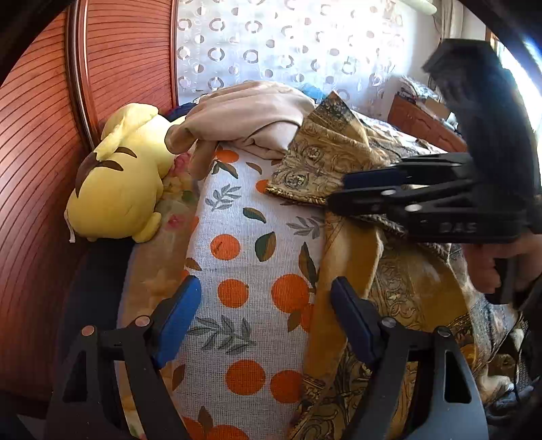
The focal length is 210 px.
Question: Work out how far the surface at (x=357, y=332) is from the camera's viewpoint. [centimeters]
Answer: 7.4 cm

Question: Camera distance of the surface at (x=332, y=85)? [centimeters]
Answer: 165.0 cm

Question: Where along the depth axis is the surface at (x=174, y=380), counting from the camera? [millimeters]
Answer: 82 mm

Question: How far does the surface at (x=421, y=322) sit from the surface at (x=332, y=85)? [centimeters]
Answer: 220.3 cm

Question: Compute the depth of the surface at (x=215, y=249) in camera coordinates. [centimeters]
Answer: 13.8 cm

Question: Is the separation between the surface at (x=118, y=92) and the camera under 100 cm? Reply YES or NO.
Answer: YES

